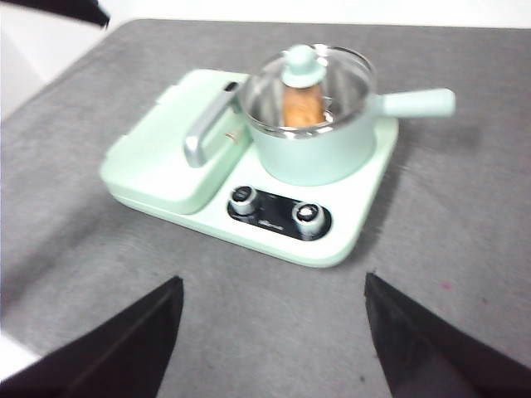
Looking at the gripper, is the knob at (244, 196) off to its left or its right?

For the knob at (244, 196), it's left.

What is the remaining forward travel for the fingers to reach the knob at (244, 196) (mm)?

305 mm.

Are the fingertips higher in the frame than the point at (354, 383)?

Yes.

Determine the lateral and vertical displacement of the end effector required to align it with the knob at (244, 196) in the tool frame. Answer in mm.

It's 33 mm to the left and 86 mm down.

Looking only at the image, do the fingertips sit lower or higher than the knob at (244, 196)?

The fingertips are lower in the image.

